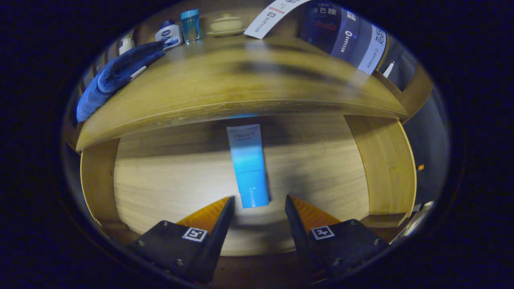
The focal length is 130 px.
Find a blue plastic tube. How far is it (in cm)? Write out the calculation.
Pixel: (247, 164)
Edges: (233, 168), (264, 163)
Apparent size = √((264 - 233)² + (168 - 163)²) = 31 px
Real size ≈ 3.8 cm
Depth = focal length × real size / apparent size = 130 × 3.8 / 31 = 15.9 cm
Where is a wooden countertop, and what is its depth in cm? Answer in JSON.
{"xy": [241, 80], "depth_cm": 7.4}
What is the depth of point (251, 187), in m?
0.147
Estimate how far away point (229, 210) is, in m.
0.131
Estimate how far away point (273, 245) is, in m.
0.138
